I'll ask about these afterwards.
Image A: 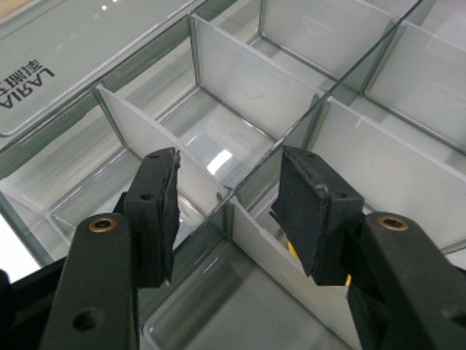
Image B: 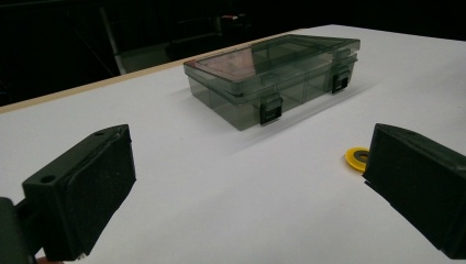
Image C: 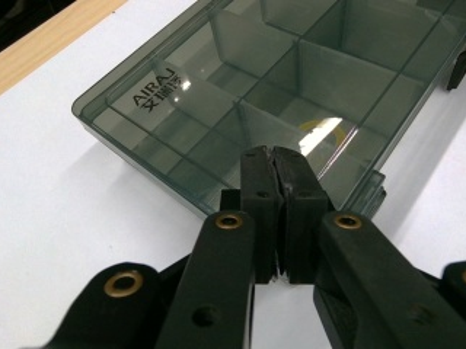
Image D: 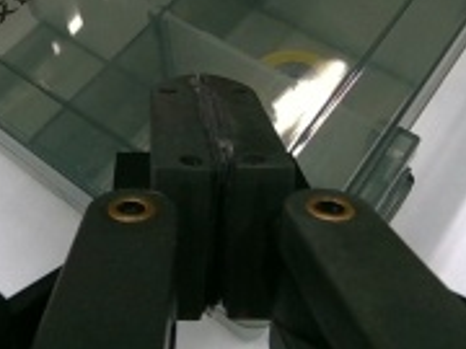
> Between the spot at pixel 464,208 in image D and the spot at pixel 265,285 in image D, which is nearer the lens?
the spot at pixel 265,285 in image D
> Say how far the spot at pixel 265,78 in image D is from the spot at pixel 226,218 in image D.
5 cm
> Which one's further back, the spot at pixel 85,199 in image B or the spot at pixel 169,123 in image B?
the spot at pixel 169,123 in image B
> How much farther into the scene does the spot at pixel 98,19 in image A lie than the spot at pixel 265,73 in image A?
7 cm
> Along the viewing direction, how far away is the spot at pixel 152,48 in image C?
17 cm
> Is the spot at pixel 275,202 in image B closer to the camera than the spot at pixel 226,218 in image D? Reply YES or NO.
NO
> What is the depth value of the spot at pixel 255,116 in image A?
15 cm
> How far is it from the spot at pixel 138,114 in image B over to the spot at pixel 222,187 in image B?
18 cm
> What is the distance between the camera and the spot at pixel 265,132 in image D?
9 cm
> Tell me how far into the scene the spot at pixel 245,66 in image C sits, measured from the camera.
21 cm
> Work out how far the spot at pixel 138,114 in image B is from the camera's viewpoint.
31 cm
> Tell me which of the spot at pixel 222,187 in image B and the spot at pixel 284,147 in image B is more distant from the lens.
the spot at pixel 284,147 in image B
